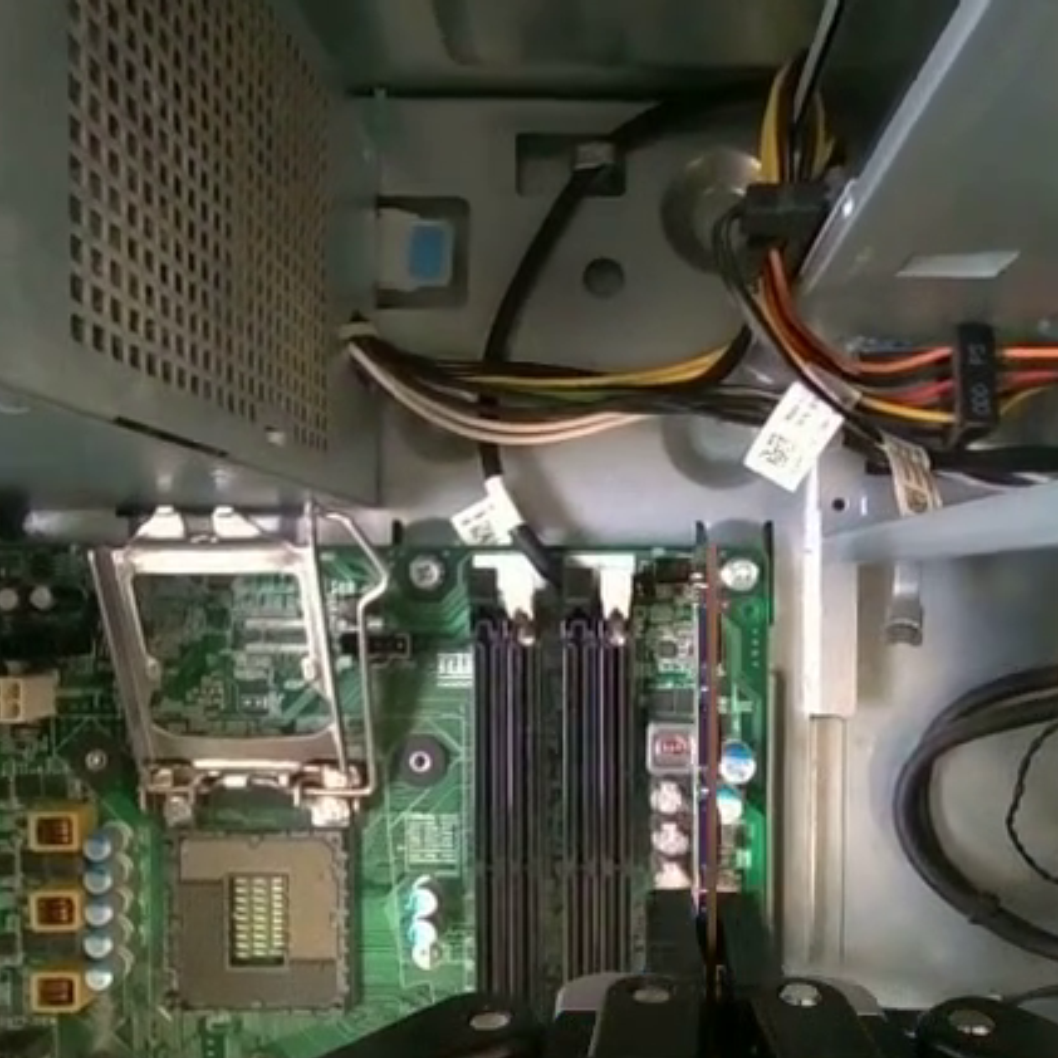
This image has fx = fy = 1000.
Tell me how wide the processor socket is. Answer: 1.6 inches
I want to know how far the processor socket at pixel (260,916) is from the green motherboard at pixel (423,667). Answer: 2.7 inches
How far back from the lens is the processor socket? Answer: 9.0 inches
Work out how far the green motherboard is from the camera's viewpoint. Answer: 9.0 inches
